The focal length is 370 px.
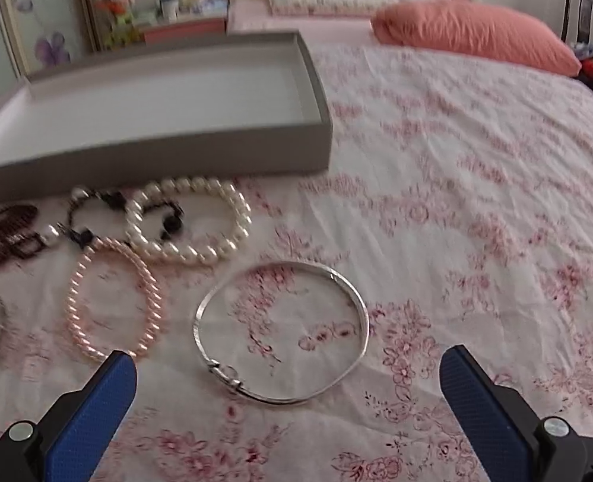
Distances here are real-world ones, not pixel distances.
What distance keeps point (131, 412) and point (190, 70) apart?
31.9 centimetres

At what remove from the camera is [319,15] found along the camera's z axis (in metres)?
1.50

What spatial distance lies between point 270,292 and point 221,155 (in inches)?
3.43

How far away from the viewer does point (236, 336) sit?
14.6cm

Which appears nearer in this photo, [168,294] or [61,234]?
[168,294]

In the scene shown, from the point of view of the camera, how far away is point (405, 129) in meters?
0.26

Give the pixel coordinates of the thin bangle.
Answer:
[284, 330]

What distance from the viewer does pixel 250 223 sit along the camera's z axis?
189 mm

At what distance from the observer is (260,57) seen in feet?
1.11

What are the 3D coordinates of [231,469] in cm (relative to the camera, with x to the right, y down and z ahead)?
(-2.3, 8.1, 11.0)

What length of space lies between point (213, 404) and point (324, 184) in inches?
5.34

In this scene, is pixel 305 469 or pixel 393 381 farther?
pixel 393 381

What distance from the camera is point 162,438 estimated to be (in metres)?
0.12

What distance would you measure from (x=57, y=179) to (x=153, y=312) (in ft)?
0.40

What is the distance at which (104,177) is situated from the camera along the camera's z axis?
201mm

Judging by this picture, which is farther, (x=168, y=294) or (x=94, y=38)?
(x=94, y=38)

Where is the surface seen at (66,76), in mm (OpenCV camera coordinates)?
(-258, -187, 324)

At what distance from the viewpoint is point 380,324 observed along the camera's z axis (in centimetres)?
15.1
